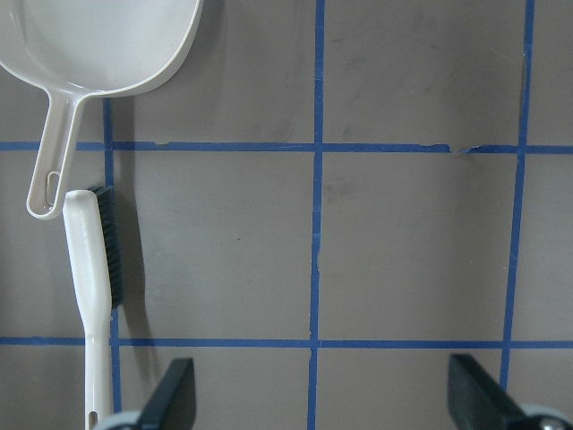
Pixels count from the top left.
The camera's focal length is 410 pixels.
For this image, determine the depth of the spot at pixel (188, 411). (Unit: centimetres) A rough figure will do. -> The camera is 14 centimeters from the spot at pixel (188, 411).
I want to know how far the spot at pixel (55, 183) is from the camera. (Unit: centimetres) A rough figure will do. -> I'd estimate 40 centimeters.
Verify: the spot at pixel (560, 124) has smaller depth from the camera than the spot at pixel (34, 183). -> no
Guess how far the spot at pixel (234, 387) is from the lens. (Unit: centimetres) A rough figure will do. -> The camera is 51 centimeters from the spot at pixel (234, 387).
